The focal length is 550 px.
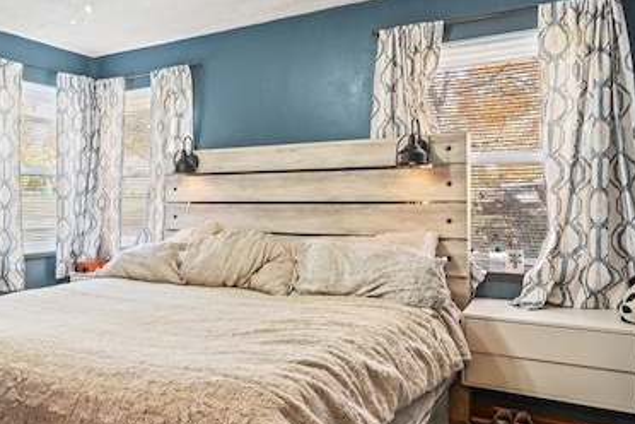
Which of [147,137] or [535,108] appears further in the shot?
[147,137]

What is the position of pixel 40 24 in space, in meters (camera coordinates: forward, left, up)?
(3.88, 2.07, 1.40)

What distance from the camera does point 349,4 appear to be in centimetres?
382

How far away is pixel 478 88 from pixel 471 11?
46cm

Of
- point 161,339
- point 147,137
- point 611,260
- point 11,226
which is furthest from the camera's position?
point 147,137

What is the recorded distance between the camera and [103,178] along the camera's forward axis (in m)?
4.70

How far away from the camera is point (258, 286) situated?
9.95ft

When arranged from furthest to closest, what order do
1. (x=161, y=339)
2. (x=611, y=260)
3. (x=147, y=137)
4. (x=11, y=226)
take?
(x=147, y=137) > (x=11, y=226) > (x=611, y=260) > (x=161, y=339)

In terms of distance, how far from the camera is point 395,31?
3.61m

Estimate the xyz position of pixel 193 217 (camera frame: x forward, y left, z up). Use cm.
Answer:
(404, 94, -5)

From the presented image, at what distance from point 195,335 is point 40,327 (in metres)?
0.59

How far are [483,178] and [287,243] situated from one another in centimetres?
126

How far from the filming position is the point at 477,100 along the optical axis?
3.57m

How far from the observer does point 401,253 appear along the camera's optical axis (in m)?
2.94

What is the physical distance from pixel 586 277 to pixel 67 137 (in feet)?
12.7

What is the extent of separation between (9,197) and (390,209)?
278cm

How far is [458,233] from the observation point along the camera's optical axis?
10.7 ft

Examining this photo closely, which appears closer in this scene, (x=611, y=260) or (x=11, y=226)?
(x=611, y=260)

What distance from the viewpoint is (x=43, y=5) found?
3518mm

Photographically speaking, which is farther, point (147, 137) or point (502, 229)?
point (147, 137)

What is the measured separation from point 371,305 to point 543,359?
3.30 ft

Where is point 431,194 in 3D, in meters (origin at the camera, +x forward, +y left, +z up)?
(3.36, -0.64, 0.10)

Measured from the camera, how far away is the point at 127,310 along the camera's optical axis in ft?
7.66
